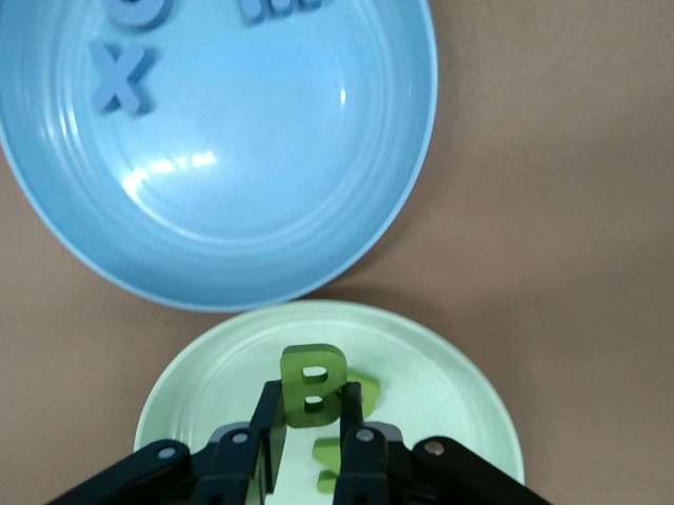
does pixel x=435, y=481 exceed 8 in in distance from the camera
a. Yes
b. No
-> b.
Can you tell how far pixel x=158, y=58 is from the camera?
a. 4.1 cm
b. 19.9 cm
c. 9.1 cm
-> b.
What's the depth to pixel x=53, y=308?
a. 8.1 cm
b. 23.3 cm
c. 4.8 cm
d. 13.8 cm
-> b.
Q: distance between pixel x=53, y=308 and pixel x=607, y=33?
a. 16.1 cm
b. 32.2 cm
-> b.
